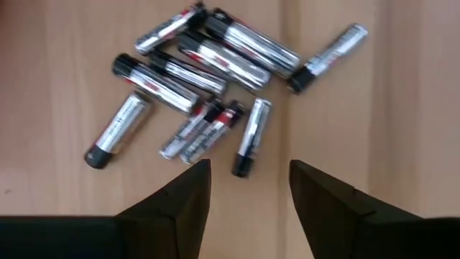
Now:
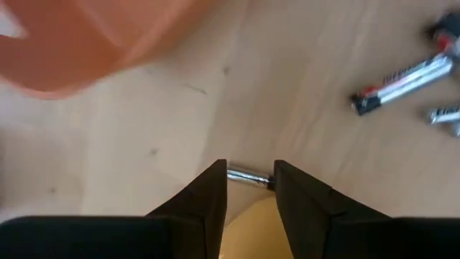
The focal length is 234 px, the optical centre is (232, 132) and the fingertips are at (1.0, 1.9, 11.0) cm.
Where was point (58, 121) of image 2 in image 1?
out of view
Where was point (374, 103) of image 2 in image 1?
[99, 153]
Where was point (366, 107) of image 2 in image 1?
[94, 158]
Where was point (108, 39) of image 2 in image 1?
out of view
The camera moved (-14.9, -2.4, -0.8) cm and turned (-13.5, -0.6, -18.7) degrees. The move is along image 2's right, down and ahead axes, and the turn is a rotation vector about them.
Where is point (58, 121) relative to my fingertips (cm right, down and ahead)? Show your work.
Match in image 1: out of view, so can't triangulate
Estimated depth ≈ 19.8 cm
Right of the camera ≈ -14.9 cm
Down from the camera ≈ -0.9 cm
From the fingertips = (right, down, depth) - fingertips = (-14.9, -0.9, 19.8) - (1.0, 1.9, 11.0) = (-15.9, -2.8, 8.8) cm
Between the fingers? no
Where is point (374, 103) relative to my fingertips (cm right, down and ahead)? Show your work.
Match in image 1: (99, 153)
Lens distortion: small
With the camera's turn undone = (99, 153) rotated by (13.5, 0.6, 18.7) degrees = (108, 54)
Parallax in x = 108 - 374 = -266 px
Pixels from centre = 108 - 232 = -124 px
Depth = (focal length · move right - pixels from centre · move ahead) / parallax = (234 · (-14.9) - (-124) · (-0.8)) / (-266) = (-3486.6 - 99.2) / (-266) = -3585.8 / (-266) = 13.5 cm
Right of the camera = (x - centre x) · depth / focal length = (374 - 232) · 13.5 / 234 = 8.2 cm
Down from the camera = (y - centre y) · depth / focal length = (103 - 132) · 13.5 / 234 = -1.7 cm
From the fingertips = (right, down, depth) - fingertips = (8.2, -1.7, 13.5) - (1.0, 1.9, 11.0) = (7.2, -3.6, 2.5) cm
Between the fingers? no
